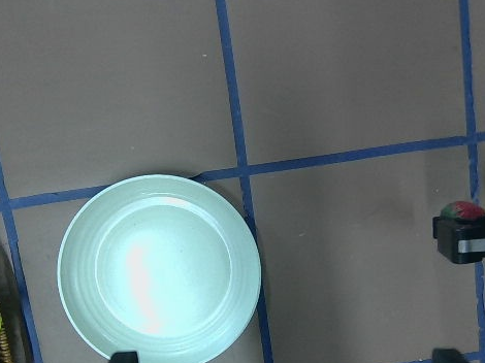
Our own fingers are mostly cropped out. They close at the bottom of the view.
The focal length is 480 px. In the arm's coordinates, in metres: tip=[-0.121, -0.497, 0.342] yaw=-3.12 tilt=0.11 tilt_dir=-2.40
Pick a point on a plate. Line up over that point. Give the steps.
Plate: at (160, 257)
Going straight down, the gripper lands at: (241, 240)
Error right in the picture ≈ -0.081 m
Error up in the picture ≈ -0.017 m
Picture right, in the arm's axes = (cos(yaw), sin(yaw)) = (cos(-3.12), sin(-3.12)) = (-1.000, -0.022)
Picture up, in the arm's axes = (-sin(yaw), cos(yaw)) = (0.022, -1.000)
Move = error right × picture right + error up × picture up = -0.081 × (-1.000, -0.022) + (-0.017) × (0.022, -1.000) = (0.081, 0.019) m
Goal = tip + move = (-0.121, -0.497) + (0.081, 0.019) = (-0.040, -0.478) m
Distance to move = √(0.081² + 0.019²) = 0.083 m
Already lined up (within 0.02 m)? 0.083 ≥ 0.02, so no
